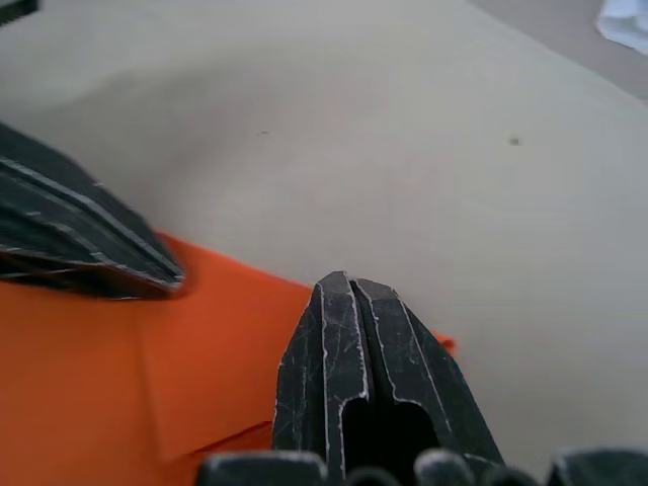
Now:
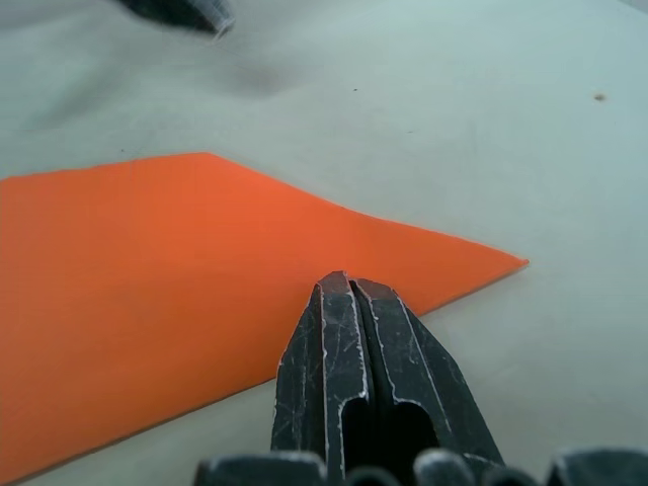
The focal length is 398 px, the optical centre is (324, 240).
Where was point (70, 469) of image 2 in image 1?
out of view
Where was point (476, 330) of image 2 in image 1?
hidden
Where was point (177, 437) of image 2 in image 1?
out of view
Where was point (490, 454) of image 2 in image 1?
on the gripper
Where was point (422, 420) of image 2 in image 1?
on the gripper
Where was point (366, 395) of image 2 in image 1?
on the gripper
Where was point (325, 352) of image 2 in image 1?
on the gripper
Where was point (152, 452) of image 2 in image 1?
out of view
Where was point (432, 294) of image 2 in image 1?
hidden
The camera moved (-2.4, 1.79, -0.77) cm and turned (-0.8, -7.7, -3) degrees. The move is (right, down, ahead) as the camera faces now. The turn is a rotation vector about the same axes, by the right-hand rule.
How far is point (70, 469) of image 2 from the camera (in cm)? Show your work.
Same point in image 1: out of view, so can't triangulate
Depth by eye ≈ 8.1 cm
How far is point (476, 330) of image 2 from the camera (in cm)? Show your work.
Same point in image 1: hidden, so can't triangulate
Depth by eye ≈ 9.8 cm
